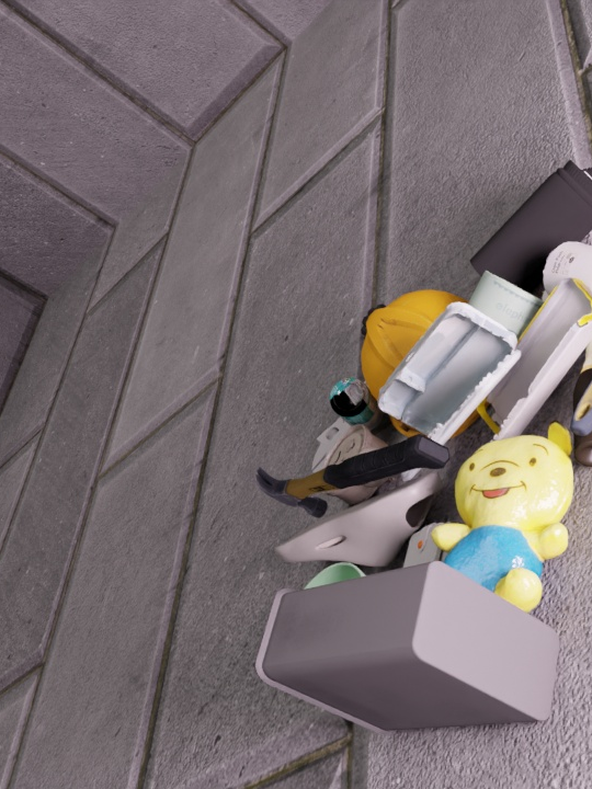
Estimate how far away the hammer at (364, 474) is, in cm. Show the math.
Opposite edges: (264, 492), (449, 454)
Physical size parallel to the image plane: about 22.1 cm
Apparent size = sqrt((449 - 264)^2 + (492 - 454)^2) = 189 px
Focal length: about 1010 px
Distance = focal length * physical size / apparent size = 1010 * 22.1 / 189 = 118.1 cm
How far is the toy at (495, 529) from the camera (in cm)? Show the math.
Opposite edges: (558, 423), (478, 583)
Physical size parallel to the image plane: about 18.4 cm
Apparent size = sqrt((558 - 478)^2 + (583 - 423)^2) = 179 px
Distance = focal length * physical size / apparent size = 1010 * 18.4 / 179 = 103.8 cm
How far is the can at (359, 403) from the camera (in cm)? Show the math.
Opposite edges: (342, 379), (370, 429)
Physical size parallel to the image plane: about 7.8 cm
Apparent size = sqrt((370 - 342)^2 + (429 - 379)^2) = 57 px
Distance = focal length * physical size / apparent size = 1010 * 7.8 / 57 = 138.2 cm
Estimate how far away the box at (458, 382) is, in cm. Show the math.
Opposite edges: (493, 319), (405, 424)
Physical size parallel to the image plane: about 15.5 cm
Apparent size = sqrt((493 - 405)^2 + (424 - 319)^2) = 137 px
Distance = focal length * physical size / apparent size = 1010 * 15.5 / 137 = 114.3 cm
